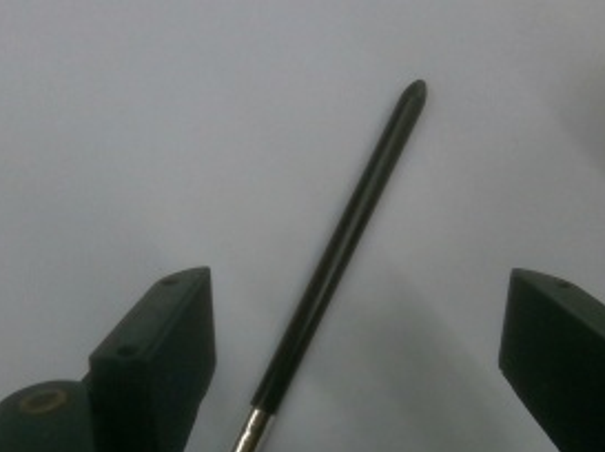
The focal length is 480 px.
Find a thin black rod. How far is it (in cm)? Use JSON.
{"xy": [335, 258], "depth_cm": 13.3}
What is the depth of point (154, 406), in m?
0.066
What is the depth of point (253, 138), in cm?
14.0
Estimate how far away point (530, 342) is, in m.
0.090
